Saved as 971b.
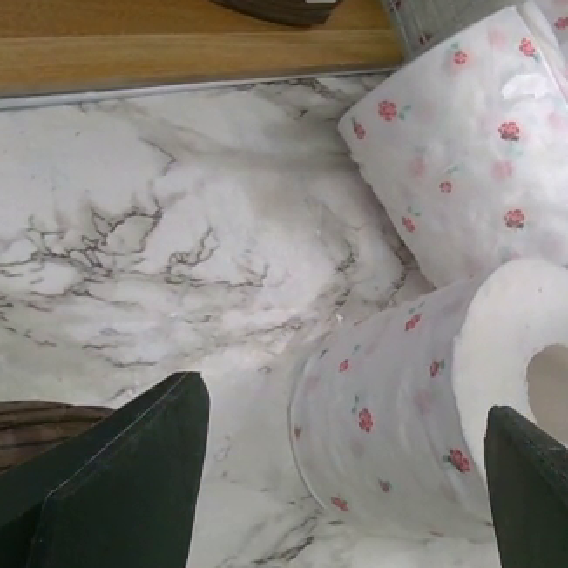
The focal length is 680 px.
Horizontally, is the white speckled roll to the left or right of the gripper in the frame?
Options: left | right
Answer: right
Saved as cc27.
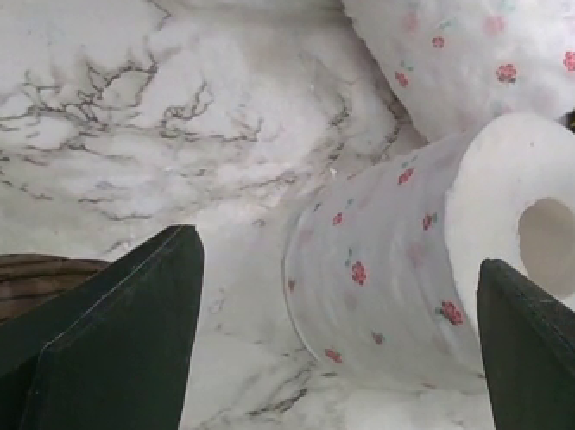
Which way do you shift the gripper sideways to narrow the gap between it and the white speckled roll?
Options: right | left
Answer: right
